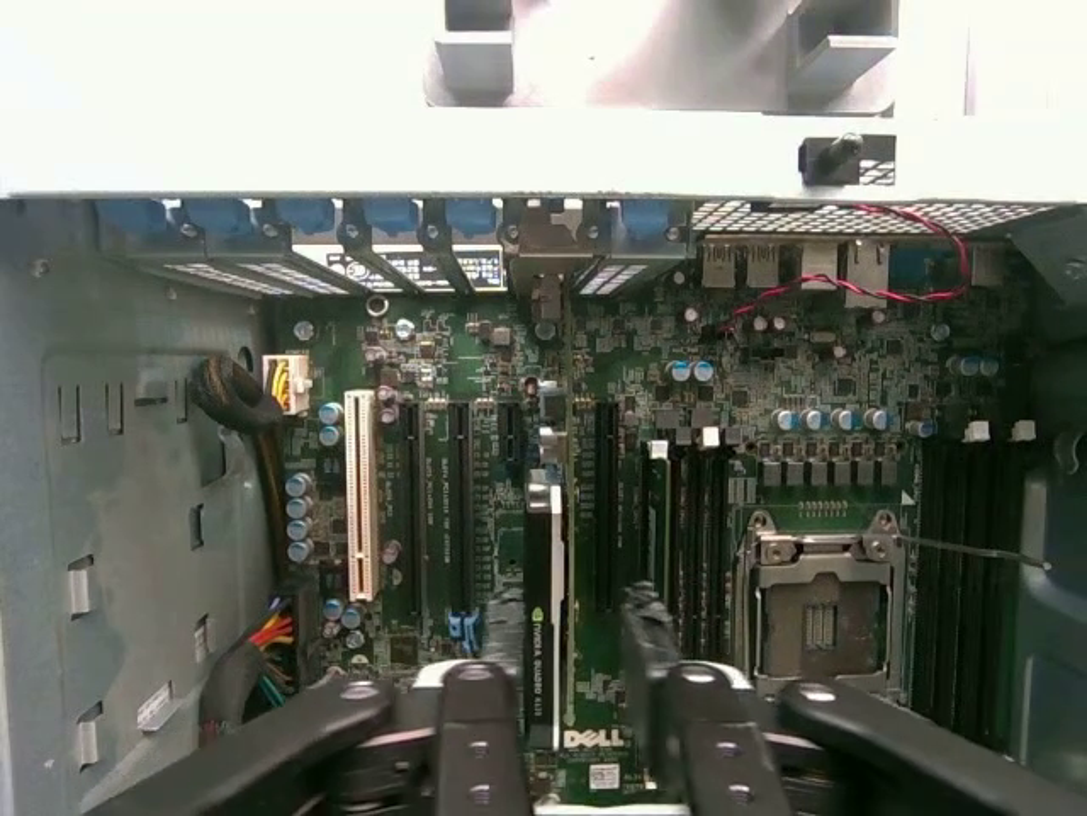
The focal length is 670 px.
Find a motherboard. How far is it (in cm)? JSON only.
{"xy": [666, 476], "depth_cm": 25.6}
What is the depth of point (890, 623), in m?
0.292
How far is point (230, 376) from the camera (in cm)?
21.9
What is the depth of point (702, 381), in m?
0.284
